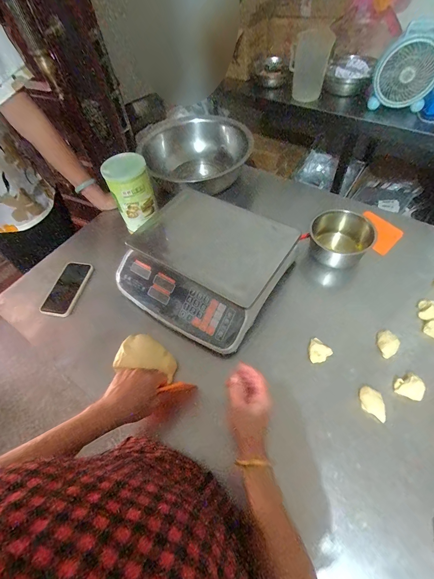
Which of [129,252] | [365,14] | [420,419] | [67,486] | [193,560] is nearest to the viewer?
[193,560]

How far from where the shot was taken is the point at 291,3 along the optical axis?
1.283 m

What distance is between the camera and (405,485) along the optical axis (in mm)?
422

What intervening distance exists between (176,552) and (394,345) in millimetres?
505

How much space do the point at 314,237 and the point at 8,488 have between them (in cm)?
70.1

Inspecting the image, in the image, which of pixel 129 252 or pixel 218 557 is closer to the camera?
pixel 218 557

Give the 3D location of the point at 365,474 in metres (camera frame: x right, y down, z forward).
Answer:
(0.234, 0.290, 0.437)

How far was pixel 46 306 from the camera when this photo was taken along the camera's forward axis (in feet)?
2.278

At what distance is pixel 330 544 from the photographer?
0.398 metres

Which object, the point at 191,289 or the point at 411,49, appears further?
the point at 411,49

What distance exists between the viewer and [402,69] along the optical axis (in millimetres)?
1006

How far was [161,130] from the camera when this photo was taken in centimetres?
87.7

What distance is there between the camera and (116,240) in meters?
0.902

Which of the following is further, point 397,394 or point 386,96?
point 386,96

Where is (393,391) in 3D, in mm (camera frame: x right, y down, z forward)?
(317, 183, 500)

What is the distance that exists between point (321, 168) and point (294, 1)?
0.745 m

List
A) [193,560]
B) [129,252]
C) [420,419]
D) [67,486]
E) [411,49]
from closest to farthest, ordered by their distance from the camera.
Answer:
1. [193,560]
2. [67,486]
3. [420,419]
4. [129,252]
5. [411,49]

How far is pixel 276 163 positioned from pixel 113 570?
138.0cm

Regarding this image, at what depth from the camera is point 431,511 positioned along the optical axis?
40.1 centimetres

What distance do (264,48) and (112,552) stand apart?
5.865ft

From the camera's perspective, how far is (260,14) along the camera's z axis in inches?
51.05

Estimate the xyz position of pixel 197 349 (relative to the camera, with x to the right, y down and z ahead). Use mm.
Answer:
(-41, 126, 584)

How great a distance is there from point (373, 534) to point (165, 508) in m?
0.360
